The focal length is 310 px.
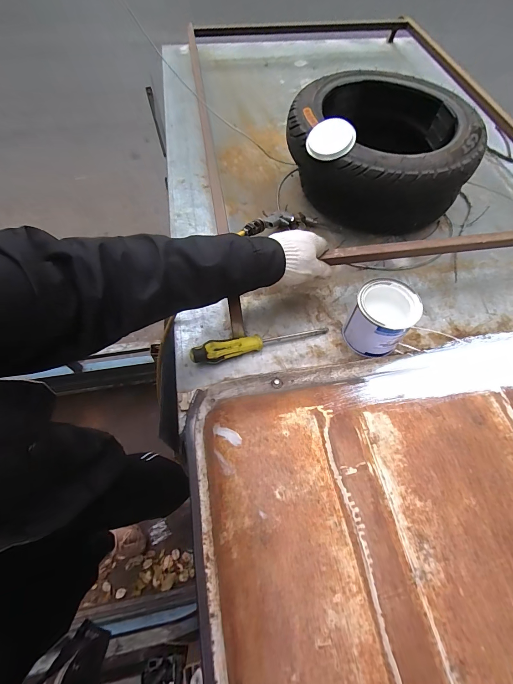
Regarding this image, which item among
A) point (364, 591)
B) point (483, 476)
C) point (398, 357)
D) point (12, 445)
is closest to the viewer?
point (12, 445)

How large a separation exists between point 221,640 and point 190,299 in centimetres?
37.7

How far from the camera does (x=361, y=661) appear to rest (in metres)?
0.284

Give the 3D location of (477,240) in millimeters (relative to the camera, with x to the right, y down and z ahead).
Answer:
(378, -174, 538)

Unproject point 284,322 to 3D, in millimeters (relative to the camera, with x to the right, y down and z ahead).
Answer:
(49, -33, 539)

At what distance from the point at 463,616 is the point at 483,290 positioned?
51.6 cm

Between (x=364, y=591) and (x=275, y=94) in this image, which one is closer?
(x=364, y=591)

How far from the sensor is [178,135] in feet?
2.568

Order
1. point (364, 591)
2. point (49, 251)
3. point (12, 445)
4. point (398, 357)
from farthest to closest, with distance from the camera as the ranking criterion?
point (398, 357)
point (364, 591)
point (49, 251)
point (12, 445)

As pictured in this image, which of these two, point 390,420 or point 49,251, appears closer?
point 49,251

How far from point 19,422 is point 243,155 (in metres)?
0.770

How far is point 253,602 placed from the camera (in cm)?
31.4

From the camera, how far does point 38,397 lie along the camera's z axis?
0.721 feet

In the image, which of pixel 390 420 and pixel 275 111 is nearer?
pixel 390 420

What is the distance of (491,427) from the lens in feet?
1.276

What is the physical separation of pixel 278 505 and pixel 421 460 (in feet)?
0.578

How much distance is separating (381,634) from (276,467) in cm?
17.4

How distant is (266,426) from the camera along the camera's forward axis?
1.295 ft

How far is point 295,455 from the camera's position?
14.71 inches

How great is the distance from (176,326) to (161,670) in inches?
66.17

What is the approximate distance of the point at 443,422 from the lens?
0.392 meters

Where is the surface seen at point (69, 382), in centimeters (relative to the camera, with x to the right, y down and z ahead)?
(-80.4, 17.4, 133.6)

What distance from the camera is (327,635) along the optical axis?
29.4cm
